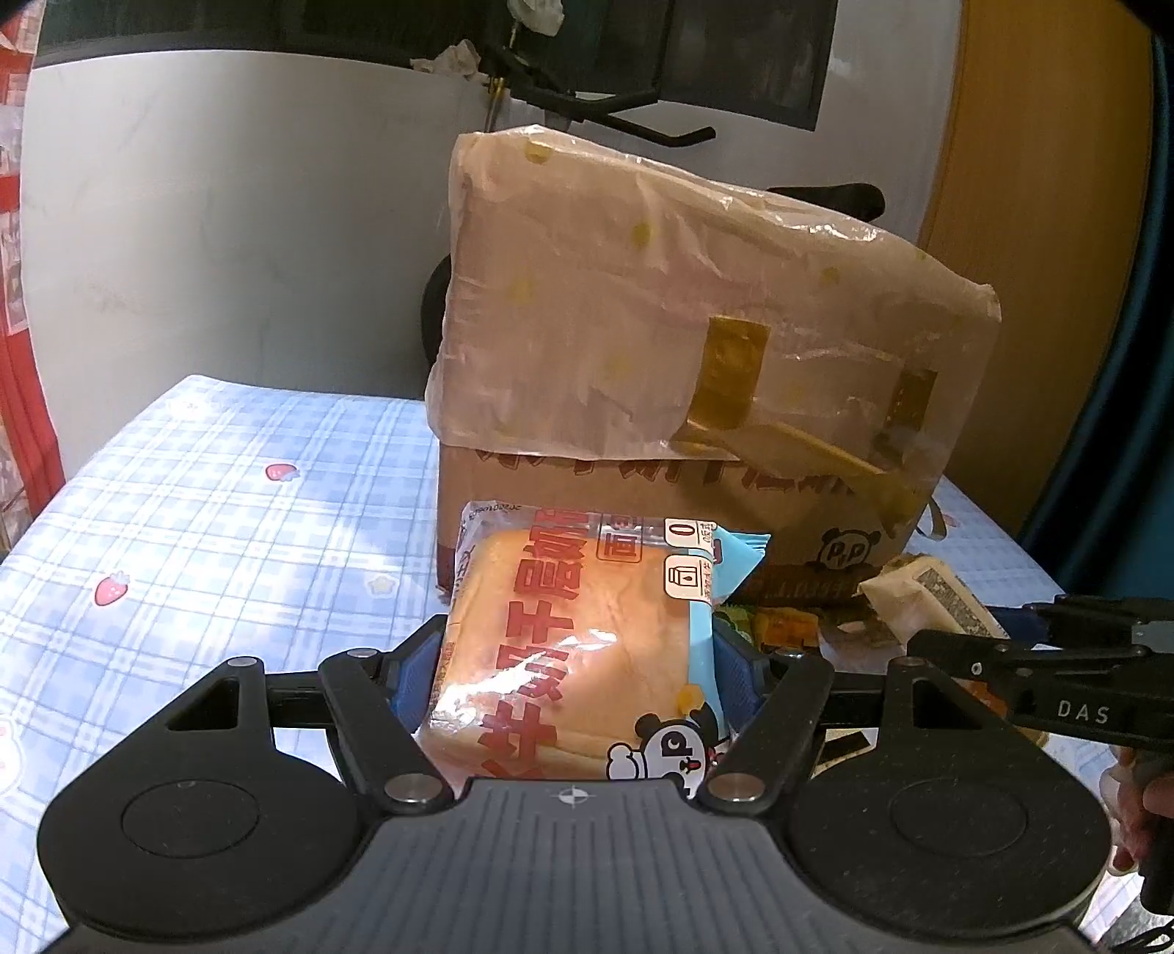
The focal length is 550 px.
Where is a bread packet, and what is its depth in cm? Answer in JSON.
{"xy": [577, 654], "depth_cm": 12.7}
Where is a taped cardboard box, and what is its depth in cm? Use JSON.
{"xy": [764, 352], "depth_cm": 22.7}
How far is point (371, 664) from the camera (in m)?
0.097
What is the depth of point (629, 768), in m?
0.109
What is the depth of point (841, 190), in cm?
75.6
